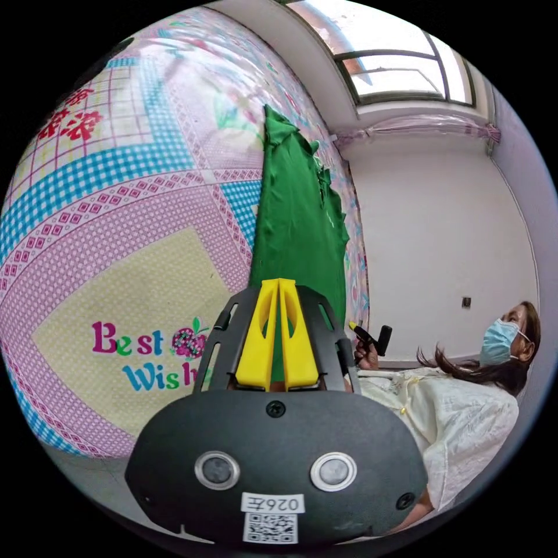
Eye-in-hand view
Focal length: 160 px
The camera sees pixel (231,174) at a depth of 20.7 centimetres.
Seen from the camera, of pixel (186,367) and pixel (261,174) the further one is pixel (261,174).
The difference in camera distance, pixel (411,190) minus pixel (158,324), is 118.2 centimetres.
